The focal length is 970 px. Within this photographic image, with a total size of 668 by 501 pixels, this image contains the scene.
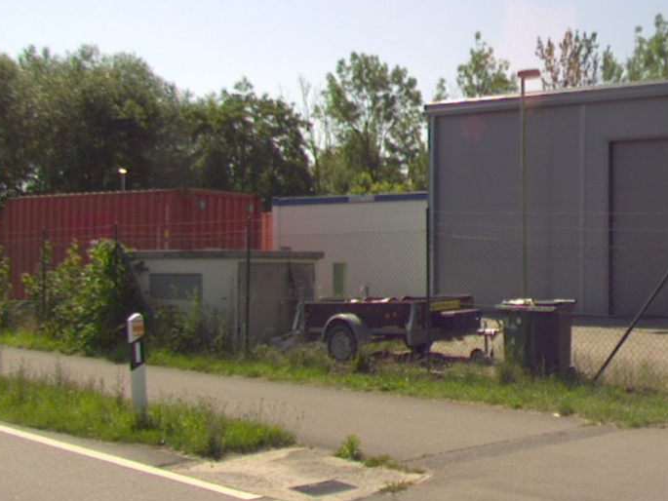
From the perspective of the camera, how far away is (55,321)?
1896 centimetres

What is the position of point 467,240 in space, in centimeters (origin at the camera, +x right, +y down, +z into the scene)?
(284, -22, 2055)

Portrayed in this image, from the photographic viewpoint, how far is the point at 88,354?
664 inches

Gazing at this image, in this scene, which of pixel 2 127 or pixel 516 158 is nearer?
pixel 516 158

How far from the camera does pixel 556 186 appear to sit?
755 inches

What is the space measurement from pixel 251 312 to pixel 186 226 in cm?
681

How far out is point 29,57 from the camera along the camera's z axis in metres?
70.2

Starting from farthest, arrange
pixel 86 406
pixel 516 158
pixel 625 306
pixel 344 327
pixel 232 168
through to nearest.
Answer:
1. pixel 232 168
2. pixel 516 158
3. pixel 625 306
4. pixel 344 327
5. pixel 86 406

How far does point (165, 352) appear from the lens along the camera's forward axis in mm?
15619

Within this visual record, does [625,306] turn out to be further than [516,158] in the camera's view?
No

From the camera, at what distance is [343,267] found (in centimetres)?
2223

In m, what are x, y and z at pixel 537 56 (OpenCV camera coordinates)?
(12.87, -11.97, 60.32)

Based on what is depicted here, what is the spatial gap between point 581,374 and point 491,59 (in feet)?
173

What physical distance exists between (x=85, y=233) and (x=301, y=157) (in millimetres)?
42774

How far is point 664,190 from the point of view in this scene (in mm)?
17895

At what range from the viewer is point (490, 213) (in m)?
20.2

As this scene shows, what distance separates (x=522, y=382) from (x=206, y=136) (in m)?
57.2

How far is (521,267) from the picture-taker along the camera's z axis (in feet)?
62.5

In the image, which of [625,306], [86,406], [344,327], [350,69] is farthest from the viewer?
[350,69]

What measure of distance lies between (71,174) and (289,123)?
44.8 feet

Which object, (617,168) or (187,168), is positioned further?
(187,168)

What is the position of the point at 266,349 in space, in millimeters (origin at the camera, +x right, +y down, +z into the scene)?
(-963, 1459, 15297)

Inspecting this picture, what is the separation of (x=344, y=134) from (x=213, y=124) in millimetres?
8442
